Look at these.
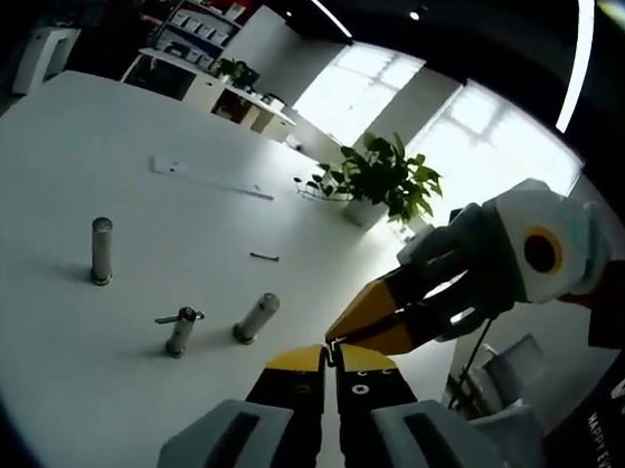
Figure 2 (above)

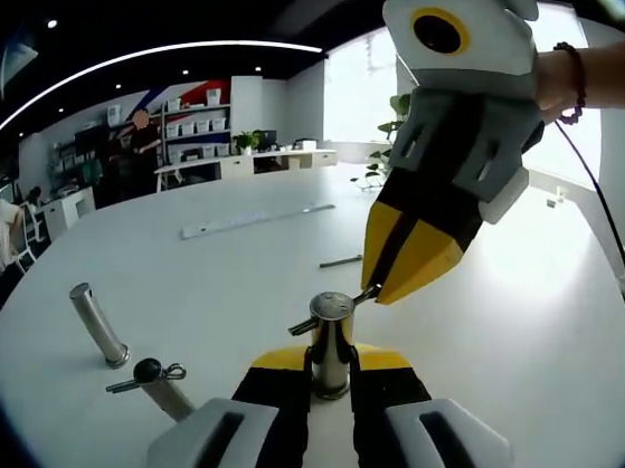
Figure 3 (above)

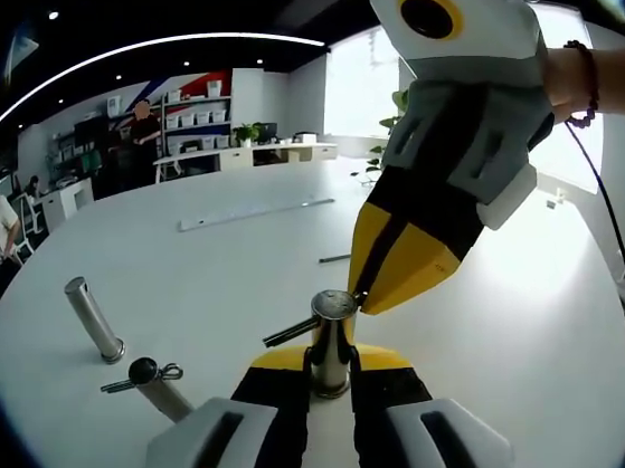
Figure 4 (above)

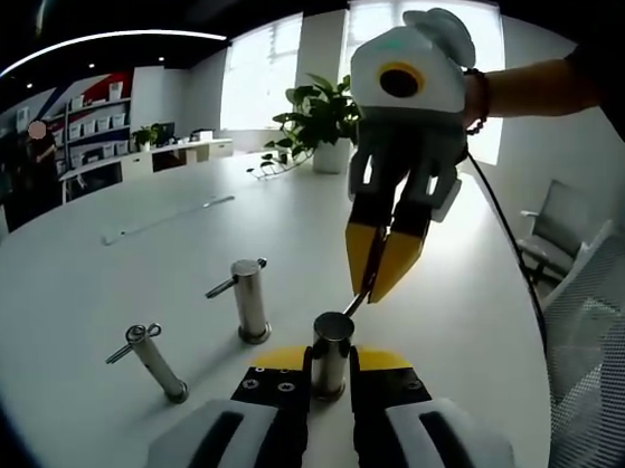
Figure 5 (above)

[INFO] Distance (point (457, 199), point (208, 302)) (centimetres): 77.0
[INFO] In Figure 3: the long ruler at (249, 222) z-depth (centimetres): 39.4
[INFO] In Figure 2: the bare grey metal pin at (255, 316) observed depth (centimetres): 20.8
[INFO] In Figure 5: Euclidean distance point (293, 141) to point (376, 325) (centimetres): 65.6
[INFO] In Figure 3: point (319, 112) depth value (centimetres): 433.3
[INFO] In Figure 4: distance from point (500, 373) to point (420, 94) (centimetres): 19.1
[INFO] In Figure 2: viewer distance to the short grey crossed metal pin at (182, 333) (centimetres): 14.7
